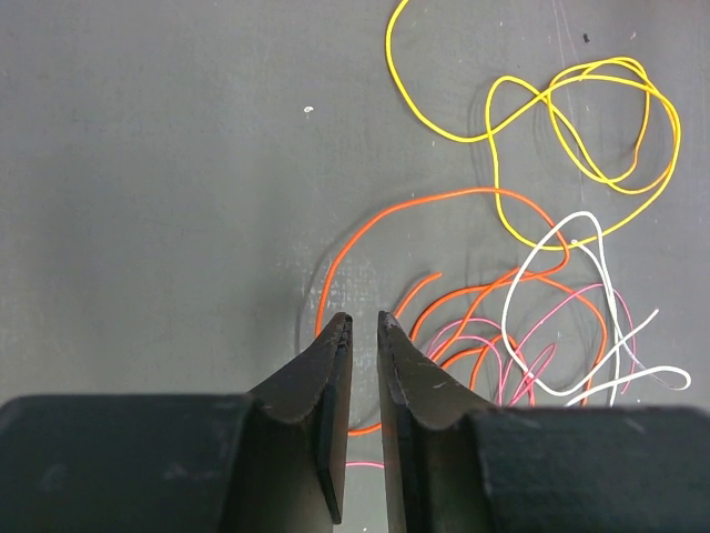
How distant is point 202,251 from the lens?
0.522ft

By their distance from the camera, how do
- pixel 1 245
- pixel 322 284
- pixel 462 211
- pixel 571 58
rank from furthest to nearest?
pixel 571 58 → pixel 462 211 → pixel 322 284 → pixel 1 245

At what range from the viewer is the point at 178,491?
3.0 centimetres

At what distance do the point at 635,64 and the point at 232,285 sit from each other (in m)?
0.287

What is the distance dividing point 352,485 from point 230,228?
0.122 m

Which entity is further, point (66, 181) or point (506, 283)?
point (506, 283)

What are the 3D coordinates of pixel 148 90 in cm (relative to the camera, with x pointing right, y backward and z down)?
(-7.4, -15.0, -6.2)

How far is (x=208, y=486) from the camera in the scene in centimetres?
3.1

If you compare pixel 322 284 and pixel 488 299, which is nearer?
pixel 322 284

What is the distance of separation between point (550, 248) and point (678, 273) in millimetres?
139

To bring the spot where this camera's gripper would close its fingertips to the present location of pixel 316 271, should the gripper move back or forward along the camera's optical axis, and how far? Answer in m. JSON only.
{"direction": "forward", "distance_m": 0.031}

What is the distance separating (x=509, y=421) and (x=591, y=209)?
266mm

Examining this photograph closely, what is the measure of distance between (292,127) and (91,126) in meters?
0.070

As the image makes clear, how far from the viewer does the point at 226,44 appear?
0.162 meters

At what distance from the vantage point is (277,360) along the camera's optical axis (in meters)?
0.173

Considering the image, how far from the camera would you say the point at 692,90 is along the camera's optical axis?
31.1 cm

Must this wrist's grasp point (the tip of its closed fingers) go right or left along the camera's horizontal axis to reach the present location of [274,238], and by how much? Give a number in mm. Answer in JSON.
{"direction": "left", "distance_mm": 35}

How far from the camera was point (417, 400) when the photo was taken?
0.075 meters

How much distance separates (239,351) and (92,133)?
91 millimetres

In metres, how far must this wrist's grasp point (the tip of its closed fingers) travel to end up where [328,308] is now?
0.037

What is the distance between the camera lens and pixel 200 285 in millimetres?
159

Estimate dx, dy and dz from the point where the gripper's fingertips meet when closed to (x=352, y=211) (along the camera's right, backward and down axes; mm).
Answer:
(-5, -38, -43)

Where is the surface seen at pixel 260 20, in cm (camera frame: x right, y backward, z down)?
(-3.9, -16.7, -9.6)

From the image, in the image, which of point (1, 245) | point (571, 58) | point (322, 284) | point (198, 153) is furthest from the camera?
point (571, 58)

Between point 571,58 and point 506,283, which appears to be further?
point 571,58

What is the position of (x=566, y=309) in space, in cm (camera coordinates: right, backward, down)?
(12.0, -25.2, 2.4)

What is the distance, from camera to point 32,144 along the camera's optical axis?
135 millimetres
